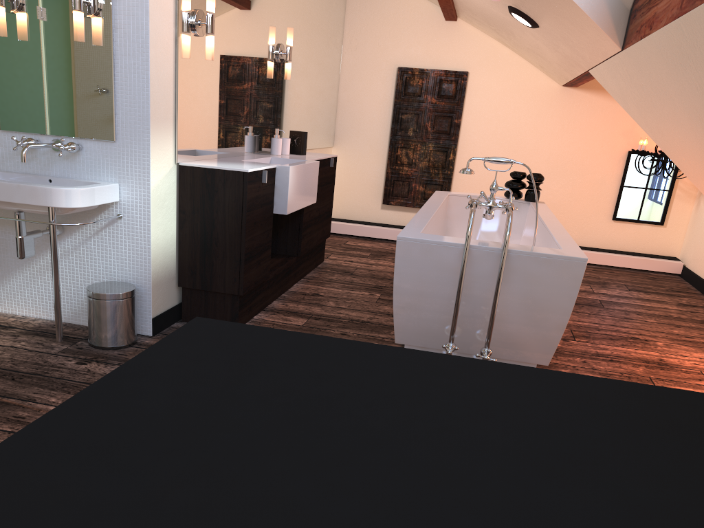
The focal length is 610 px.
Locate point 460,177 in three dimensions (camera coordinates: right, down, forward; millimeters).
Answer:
(1053, -1069, 5886)

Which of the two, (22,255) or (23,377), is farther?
(22,255)

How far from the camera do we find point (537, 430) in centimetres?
77

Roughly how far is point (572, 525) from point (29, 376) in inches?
97.2

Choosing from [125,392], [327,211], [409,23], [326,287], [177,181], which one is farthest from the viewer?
[409,23]

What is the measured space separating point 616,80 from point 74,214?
3009 millimetres

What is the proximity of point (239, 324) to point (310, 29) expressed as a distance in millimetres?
4275

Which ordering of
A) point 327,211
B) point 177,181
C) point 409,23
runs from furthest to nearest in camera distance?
point 409,23 → point 327,211 → point 177,181

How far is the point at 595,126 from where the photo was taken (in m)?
5.52

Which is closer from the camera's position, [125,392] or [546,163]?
[125,392]

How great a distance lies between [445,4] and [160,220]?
3167mm

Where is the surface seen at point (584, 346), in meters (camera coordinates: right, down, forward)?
(1.31, 0.33, 3.43)

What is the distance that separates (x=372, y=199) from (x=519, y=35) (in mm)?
2118

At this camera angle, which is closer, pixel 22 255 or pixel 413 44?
pixel 22 255

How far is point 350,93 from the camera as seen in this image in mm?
5905

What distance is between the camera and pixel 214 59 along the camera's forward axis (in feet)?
10.6

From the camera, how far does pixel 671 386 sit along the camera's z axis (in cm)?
298

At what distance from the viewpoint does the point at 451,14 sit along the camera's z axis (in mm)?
5251

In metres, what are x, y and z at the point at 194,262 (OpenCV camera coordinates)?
(-0.82, -0.13, 3.15)

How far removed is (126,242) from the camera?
2.92 metres

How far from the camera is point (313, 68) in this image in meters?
4.99

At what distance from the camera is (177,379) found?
2.72 feet

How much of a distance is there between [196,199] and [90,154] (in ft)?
1.71
